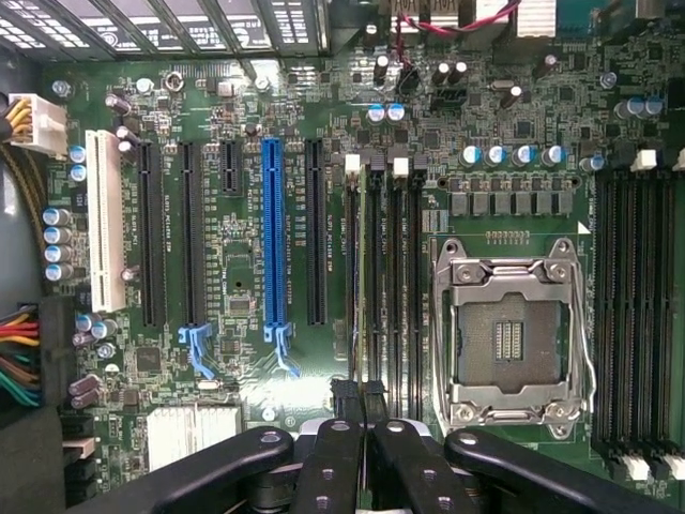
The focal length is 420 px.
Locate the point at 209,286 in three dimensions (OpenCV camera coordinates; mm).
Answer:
(-67, 12, 213)

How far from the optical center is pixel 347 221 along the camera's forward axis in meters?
0.21

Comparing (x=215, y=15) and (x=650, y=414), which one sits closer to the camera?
(x=215, y=15)

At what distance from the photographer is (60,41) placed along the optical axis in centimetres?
18.8

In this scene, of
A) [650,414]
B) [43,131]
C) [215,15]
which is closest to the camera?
[215,15]

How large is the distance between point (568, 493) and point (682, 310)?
0.19 metres

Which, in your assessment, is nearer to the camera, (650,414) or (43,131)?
(43,131)

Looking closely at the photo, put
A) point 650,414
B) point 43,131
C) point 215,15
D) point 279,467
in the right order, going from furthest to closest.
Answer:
point 650,414, point 43,131, point 215,15, point 279,467

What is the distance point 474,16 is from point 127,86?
16.8 cm

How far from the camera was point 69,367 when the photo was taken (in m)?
0.20

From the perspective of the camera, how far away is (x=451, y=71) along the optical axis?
200mm

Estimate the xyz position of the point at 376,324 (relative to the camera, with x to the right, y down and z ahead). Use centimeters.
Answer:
(1.7, 3.2, 21.1)

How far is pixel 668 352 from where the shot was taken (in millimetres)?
210

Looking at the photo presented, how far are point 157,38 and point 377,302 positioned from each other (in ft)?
0.53

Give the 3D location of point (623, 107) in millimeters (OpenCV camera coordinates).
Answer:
(138, -76, 205)

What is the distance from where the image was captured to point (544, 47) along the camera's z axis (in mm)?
190

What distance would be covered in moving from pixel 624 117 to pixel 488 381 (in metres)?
0.15

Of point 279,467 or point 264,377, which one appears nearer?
point 279,467

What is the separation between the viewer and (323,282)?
0.688 ft

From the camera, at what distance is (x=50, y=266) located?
20.4cm

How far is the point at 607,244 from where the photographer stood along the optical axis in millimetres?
208

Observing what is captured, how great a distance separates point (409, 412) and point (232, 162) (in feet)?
0.50

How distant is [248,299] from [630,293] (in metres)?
0.19
